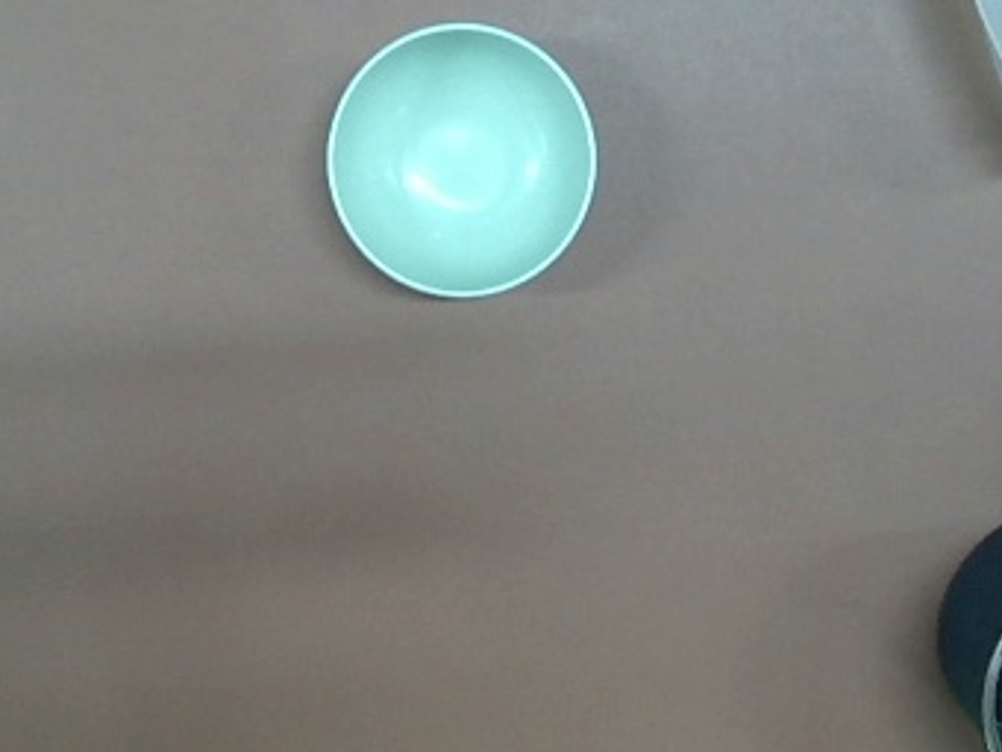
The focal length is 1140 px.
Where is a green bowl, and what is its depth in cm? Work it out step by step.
Location: (462, 145)
Endpoints: (461, 24), (461, 295)
Span in pixels = 295 - 24 = 271 px
Real span ~ 13.9 cm
Distance = focal length * real span / span in pixels = 1140 * 13.9 / 271 = 58.5 cm
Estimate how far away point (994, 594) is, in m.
0.610
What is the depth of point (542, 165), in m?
0.613
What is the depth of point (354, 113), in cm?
59.1
